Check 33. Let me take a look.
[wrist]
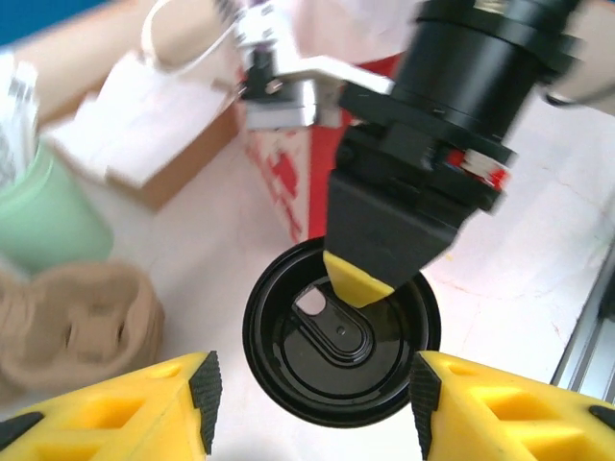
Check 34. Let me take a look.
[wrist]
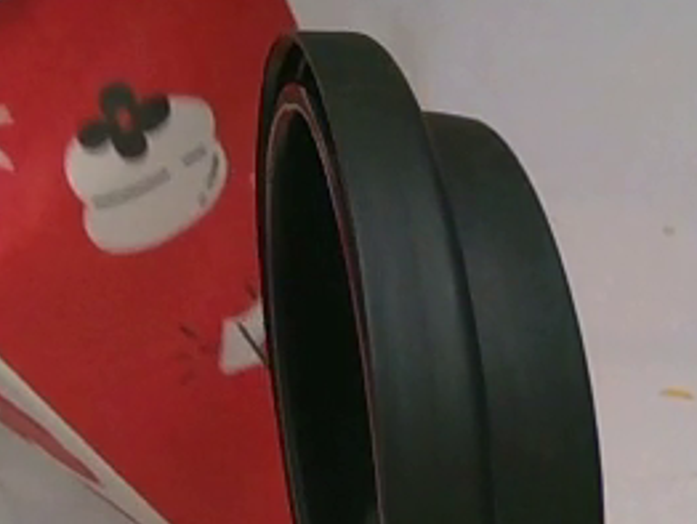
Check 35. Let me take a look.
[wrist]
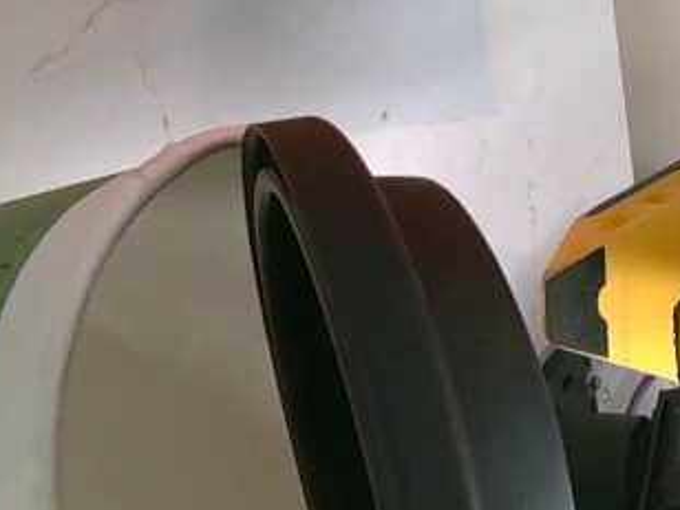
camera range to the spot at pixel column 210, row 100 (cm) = 27.5
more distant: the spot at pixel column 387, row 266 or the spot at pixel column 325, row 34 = spot at pixel column 325, row 34
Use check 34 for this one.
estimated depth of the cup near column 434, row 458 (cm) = 7.8
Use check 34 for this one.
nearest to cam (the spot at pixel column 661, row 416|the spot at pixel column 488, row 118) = spot at pixel column 661, row 416
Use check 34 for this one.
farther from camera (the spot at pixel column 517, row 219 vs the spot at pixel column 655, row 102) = spot at pixel column 655, row 102
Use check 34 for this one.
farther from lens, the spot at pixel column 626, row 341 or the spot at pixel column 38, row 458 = spot at pixel column 38, row 458
